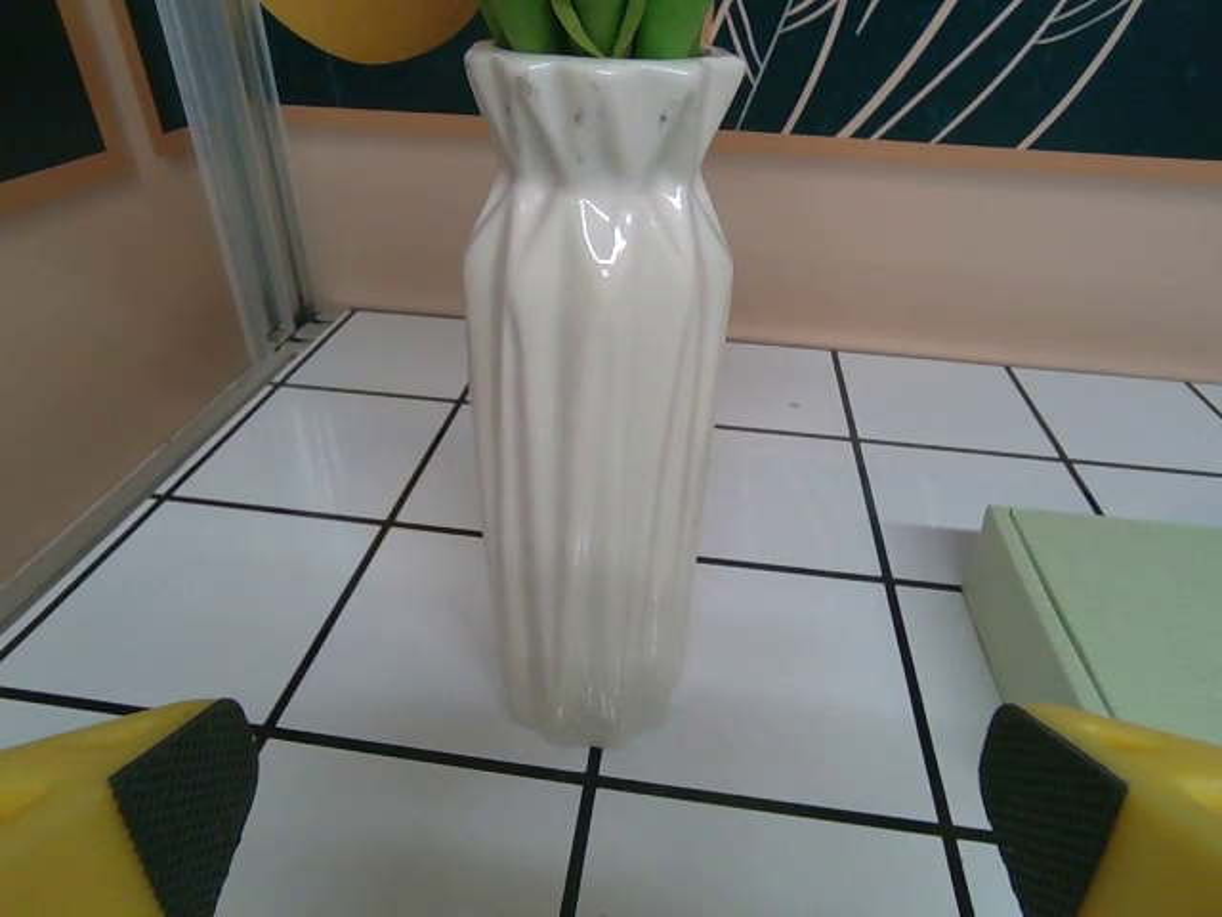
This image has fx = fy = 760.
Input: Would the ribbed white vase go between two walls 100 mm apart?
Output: Yes
